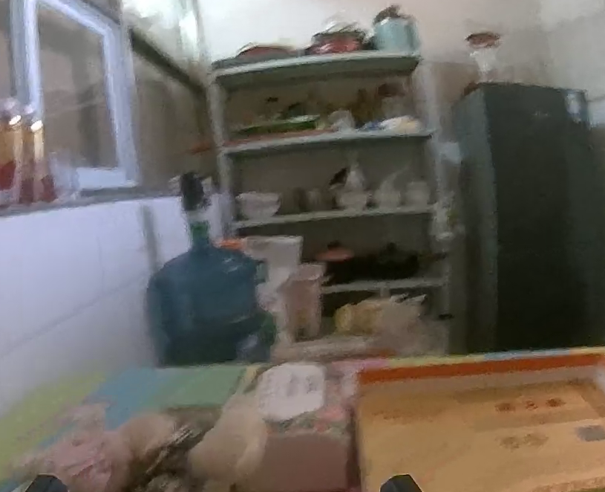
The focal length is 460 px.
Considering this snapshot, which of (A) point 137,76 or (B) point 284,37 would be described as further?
(B) point 284,37

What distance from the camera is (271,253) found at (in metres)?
1.493

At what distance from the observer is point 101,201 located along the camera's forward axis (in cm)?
91.5

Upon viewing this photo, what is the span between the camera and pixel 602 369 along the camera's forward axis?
42.4 cm

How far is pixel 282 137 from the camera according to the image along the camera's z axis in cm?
207.0

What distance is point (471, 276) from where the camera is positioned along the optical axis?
2.239 m

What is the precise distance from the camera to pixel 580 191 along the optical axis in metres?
1.838

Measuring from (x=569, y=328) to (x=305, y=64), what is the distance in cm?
173.2

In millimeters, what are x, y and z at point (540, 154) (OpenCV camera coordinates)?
(1057, -458, 1819)

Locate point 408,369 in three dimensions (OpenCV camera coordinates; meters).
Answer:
(0.112, 0.122, 0.451)

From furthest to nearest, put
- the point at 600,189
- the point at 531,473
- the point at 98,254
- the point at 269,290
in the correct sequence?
the point at 600,189 → the point at 269,290 → the point at 98,254 → the point at 531,473

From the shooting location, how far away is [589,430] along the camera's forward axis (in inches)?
13.07

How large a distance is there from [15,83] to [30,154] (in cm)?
25.1

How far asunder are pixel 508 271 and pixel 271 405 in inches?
71.97

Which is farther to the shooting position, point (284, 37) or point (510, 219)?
point (284, 37)

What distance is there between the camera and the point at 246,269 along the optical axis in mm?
1144

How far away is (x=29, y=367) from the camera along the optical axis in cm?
57.3

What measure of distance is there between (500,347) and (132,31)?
1.952 meters

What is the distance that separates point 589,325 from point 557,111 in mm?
1004

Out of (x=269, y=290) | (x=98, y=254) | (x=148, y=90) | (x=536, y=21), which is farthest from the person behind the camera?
(x=536, y=21)

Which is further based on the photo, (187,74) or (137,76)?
(187,74)

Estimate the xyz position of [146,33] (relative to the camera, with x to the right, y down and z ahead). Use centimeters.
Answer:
(-52.5, -81.5, 150.2)

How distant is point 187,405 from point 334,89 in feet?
7.405
